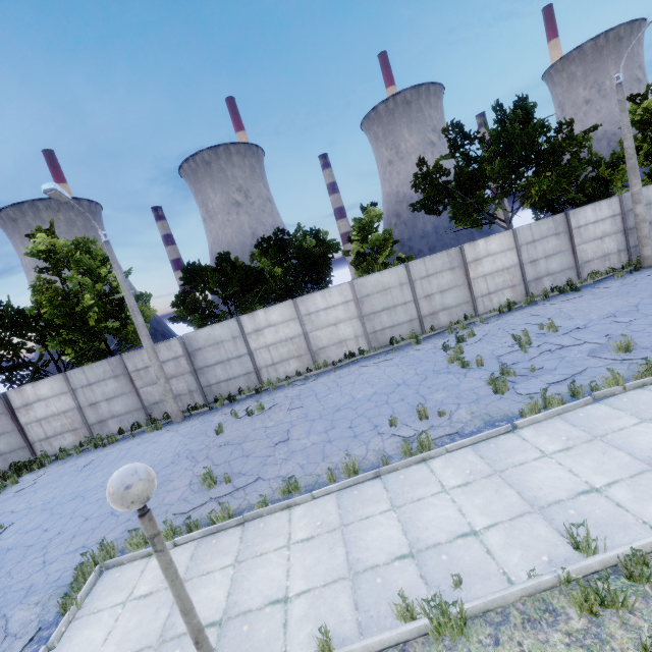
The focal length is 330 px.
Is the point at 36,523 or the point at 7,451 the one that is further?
the point at 7,451

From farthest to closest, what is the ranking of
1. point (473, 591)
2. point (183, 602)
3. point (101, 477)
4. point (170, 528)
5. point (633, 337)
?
point (101, 477) > point (633, 337) > point (170, 528) > point (473, 591) > point (183, 602)

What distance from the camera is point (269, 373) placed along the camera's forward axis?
16453mm

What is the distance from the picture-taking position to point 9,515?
10805 mm

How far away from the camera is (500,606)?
389 centimetres

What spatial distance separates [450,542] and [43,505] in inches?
509

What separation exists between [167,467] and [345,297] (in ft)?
33.7

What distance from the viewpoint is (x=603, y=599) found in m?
3.54

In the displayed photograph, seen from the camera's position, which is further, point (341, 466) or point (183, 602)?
point (341, 466)

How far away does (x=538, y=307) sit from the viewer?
15188 mm

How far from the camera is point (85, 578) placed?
6.48m

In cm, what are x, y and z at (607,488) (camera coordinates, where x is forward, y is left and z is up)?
(498, -431, -248)

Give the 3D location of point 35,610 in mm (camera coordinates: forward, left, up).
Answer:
(6223, 5552, -5435)

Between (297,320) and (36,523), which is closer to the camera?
(36,523)

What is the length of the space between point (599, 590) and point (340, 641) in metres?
3.02

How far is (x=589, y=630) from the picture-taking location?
344 cm

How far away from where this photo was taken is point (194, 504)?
7945 millimetres

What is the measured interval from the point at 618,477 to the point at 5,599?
11.9 meters

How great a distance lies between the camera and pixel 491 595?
3918 mm

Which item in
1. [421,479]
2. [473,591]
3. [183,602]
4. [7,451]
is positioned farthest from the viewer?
[7,451]

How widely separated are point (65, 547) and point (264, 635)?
6.68 metres

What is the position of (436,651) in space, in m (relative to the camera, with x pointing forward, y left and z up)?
(3.66, -1.24, -3.65)

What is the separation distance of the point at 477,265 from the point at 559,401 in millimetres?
10797
